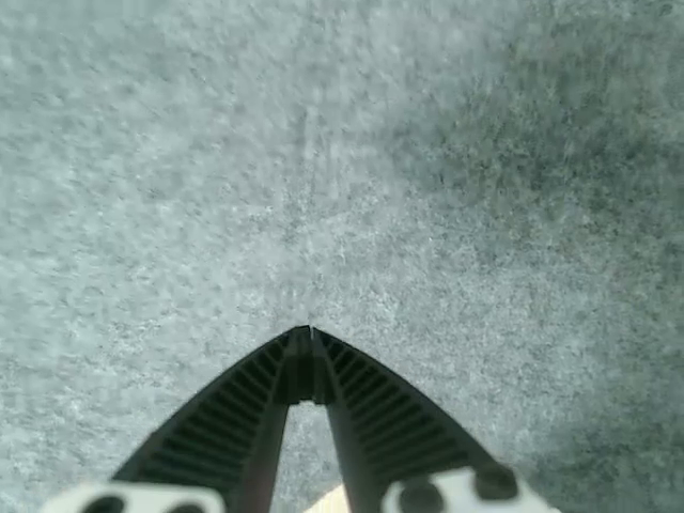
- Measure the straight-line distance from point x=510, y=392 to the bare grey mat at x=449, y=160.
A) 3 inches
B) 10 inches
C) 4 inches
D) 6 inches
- C
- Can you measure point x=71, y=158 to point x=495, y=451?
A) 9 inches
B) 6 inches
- A
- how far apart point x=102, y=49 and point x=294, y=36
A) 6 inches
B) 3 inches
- B
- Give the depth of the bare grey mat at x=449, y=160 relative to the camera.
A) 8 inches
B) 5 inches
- A
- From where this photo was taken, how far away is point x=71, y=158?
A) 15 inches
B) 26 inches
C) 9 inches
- C
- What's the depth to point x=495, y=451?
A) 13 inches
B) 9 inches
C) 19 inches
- B
